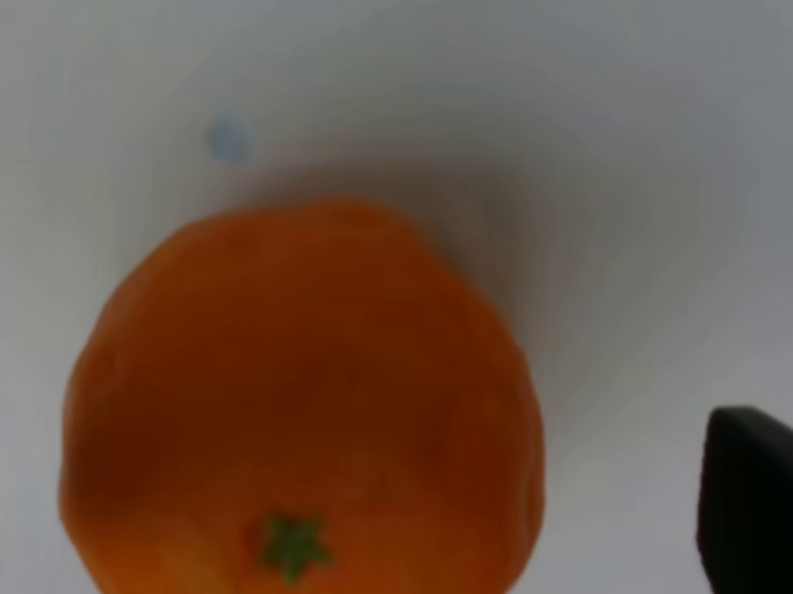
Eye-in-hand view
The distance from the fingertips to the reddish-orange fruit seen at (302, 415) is 9 mm.
